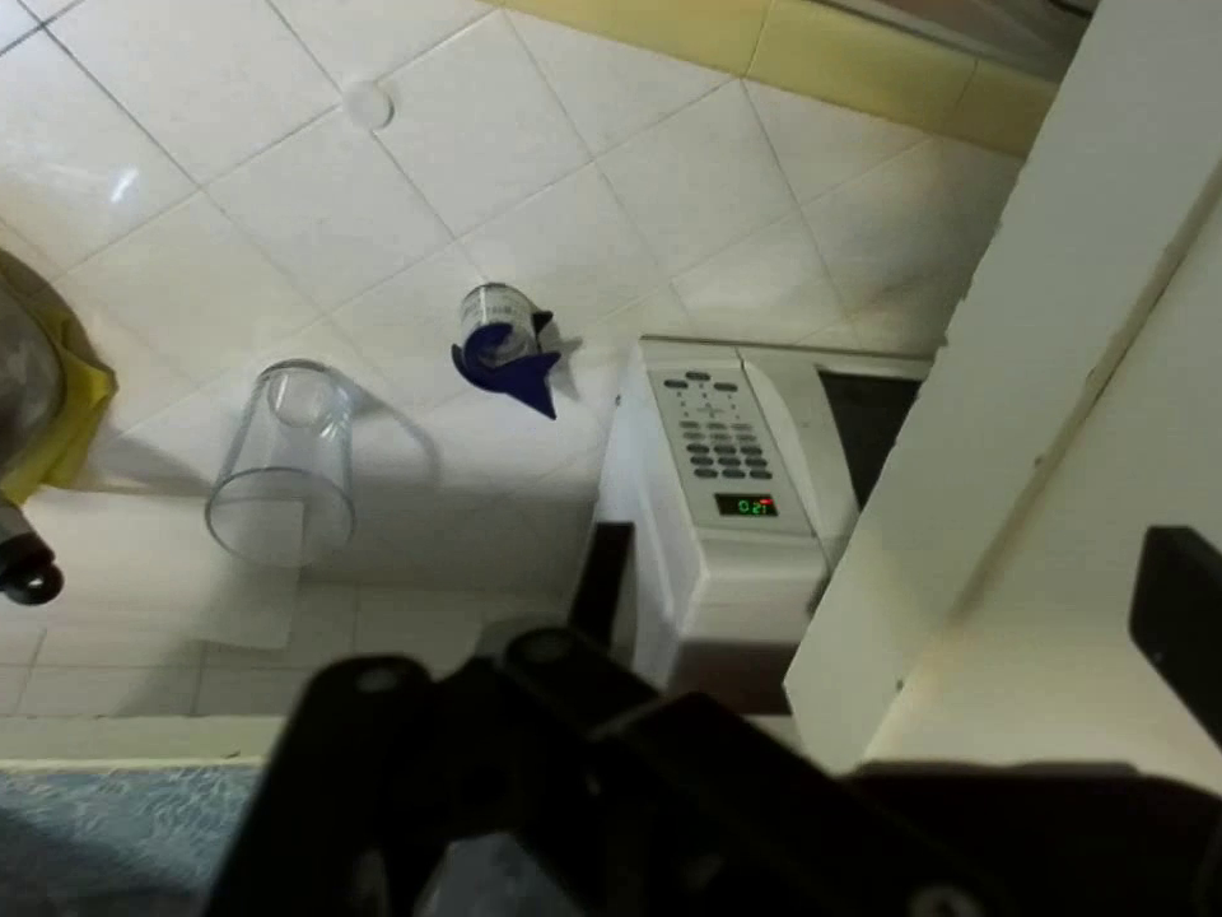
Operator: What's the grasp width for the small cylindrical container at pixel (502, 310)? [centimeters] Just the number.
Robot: 7
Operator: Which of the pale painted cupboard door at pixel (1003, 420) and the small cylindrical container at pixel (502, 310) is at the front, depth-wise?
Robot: pale painted cupboard door
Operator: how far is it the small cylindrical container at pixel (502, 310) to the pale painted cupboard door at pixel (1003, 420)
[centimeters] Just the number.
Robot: 41
